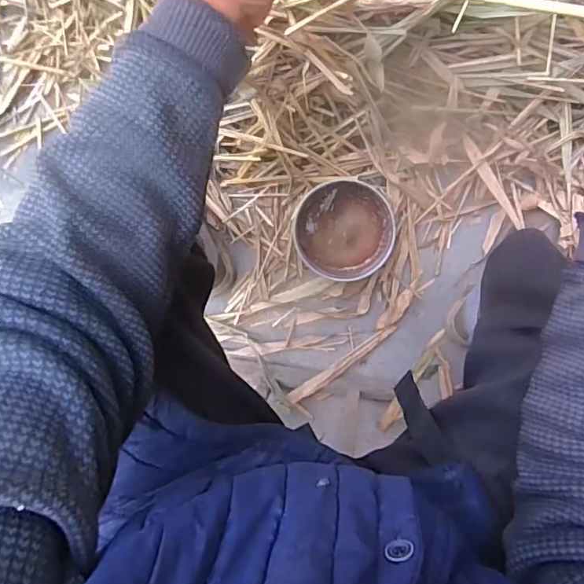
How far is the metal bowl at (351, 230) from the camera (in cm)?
78.7
